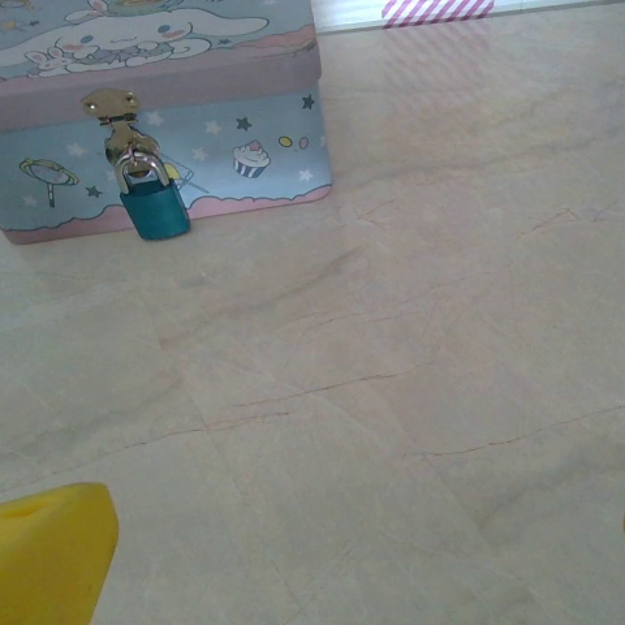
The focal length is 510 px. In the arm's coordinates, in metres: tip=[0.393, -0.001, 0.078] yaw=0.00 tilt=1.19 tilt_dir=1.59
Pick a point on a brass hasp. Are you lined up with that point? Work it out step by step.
Brass hasp: at (110, 107)
Where the gripper would land if it went straight down: (383, 598)
Gap right in the picture ≈ -0.105 m
Gap up in the picture ≈ 0.168 m
Picture right, in the arm's axes = (cos(yaw), sin(yaw)) = (cos(0.00), sin(0.00)) = (1.000, 0.000)
Picture up, in the arm's axes = (-sin(yaw), cos(yaw)) = (0.000, 1.000)
Move = gap right · picture right + gap up · picture up = -0.105 · (1.000, 0.000) + 0.168 · (0.000, 1.000) = (-0.105, 0.168) m
Goal = tip + move = (0.393, -0.001) + (-0.105, 0.168) = (0.288, 0.167) m
Distance to move = √((-0.105)² + 0.168²) = 0.198 m
Lined up (within 0.02 m)? 0.198 ≥ 0.02, so no
